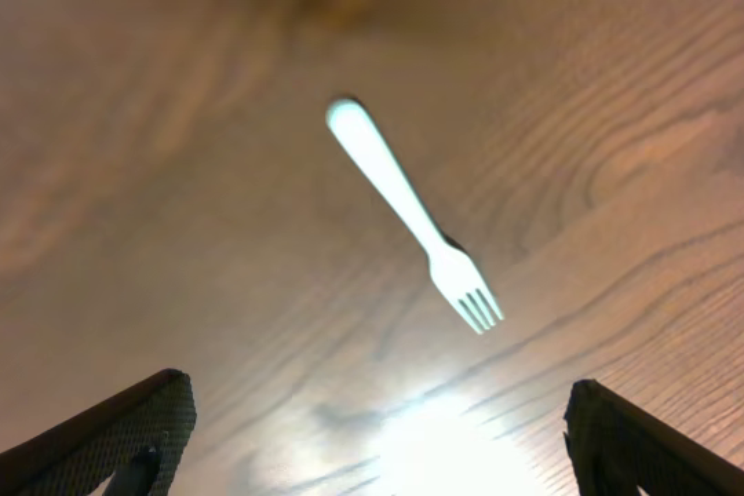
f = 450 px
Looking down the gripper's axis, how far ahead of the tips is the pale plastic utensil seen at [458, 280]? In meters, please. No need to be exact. 0.17
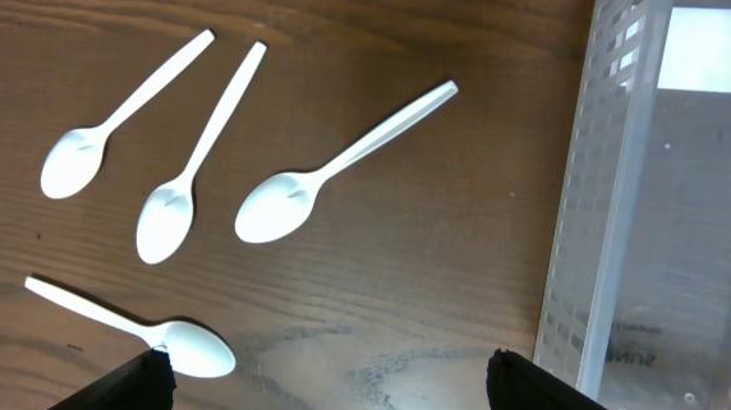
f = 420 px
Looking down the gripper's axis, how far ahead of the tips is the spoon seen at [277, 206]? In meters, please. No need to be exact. 0.18
